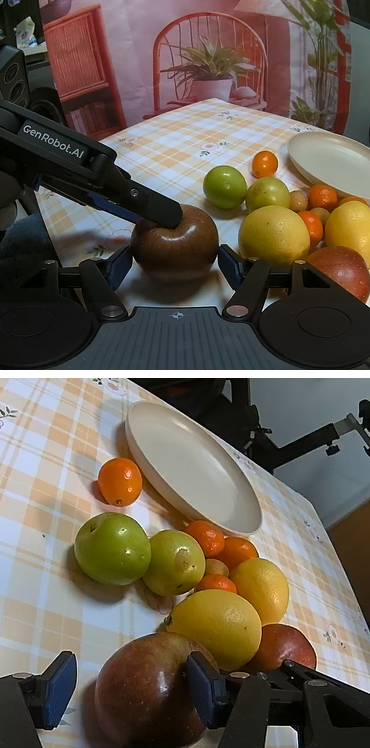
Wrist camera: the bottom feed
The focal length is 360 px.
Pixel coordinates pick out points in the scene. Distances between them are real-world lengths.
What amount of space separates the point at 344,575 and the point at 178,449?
42.2 centimetres

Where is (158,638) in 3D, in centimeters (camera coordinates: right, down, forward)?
(-1.2, 3.5, 16.5)

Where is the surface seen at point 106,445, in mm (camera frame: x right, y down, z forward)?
(-74, -115, 328)

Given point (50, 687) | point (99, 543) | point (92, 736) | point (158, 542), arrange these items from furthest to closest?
1. point (158, 542)
2. point (99, 543)
3. point (92, 736)
4. point (50, 687)

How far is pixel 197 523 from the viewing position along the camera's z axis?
0.310 m

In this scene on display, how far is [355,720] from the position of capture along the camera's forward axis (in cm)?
7.7

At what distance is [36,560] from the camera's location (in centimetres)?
20.3

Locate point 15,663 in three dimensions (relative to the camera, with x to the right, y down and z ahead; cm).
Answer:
(-8.4, 5.1, 16.1)

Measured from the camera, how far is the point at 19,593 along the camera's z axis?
18.4 cm

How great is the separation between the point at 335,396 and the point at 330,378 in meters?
0.079

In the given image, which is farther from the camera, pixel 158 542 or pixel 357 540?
pixel 357 540

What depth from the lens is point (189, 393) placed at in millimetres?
1335

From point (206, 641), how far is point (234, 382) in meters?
1.299

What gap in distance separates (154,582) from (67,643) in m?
0.076

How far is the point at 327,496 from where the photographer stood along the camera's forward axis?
1.483 meters

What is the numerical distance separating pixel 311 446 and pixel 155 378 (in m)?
0.695

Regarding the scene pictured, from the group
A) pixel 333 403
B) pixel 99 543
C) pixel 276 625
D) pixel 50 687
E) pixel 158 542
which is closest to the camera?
pixel 50 687

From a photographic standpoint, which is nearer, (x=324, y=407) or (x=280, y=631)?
(x=280, y=631)

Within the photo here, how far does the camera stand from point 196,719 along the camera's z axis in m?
0.146

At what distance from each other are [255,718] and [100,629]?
0.489 feet

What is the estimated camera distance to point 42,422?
0.280 metres

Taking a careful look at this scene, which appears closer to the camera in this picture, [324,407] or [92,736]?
[92,736]

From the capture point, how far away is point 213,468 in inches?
17.91
